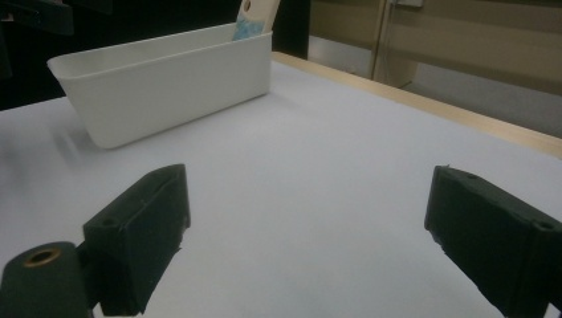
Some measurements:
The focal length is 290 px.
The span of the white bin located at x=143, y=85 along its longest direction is 25.7 cm.
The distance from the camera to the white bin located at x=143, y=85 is 33.3 cm.
